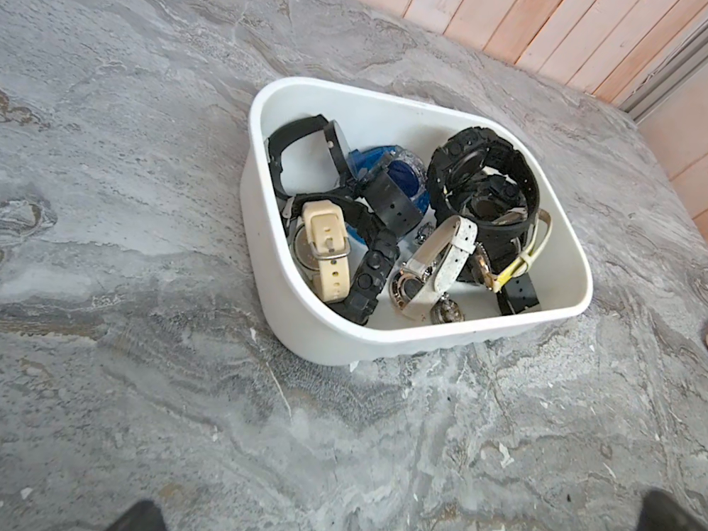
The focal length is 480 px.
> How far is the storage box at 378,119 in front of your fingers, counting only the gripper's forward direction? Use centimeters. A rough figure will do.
27
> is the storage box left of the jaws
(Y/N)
Y
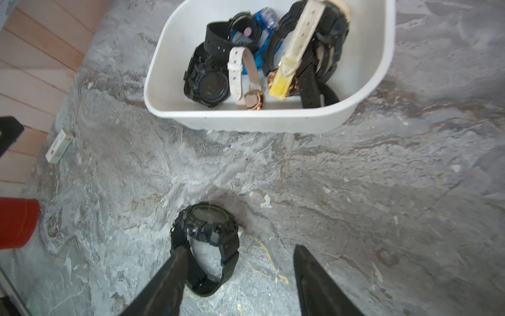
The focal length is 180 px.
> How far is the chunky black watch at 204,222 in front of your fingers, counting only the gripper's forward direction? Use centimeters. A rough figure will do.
6
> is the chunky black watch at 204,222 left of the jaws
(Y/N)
Y
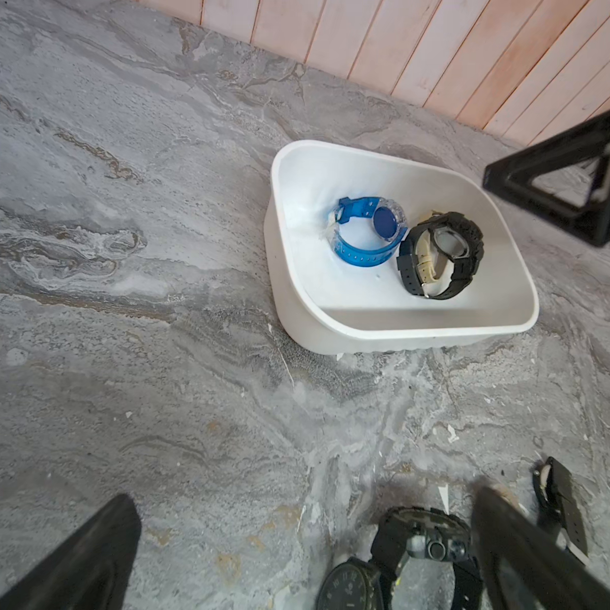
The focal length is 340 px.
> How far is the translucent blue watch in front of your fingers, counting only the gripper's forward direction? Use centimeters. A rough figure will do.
27
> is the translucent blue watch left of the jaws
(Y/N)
N
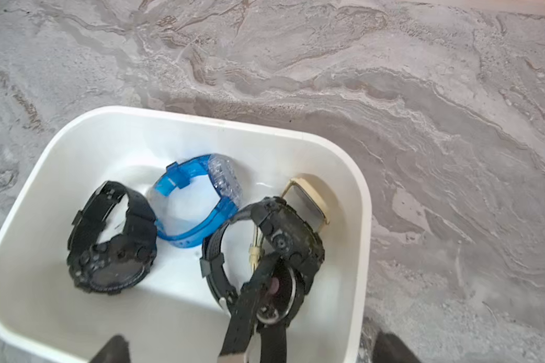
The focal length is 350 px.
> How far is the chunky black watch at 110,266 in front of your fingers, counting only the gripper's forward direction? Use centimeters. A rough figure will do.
12
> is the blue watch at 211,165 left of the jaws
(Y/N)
Y
